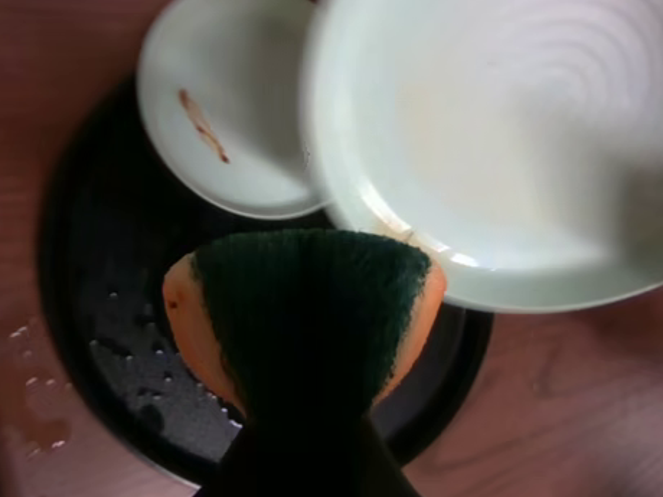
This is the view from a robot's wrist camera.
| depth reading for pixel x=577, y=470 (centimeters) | 44.1 |
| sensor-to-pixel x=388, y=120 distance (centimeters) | 23.3 |
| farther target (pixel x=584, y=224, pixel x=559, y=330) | pixel x=559, y=330 |
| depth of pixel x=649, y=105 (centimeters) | 23.0 |
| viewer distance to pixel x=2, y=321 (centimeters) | 28.9 |
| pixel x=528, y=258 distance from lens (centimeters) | 25.6 |
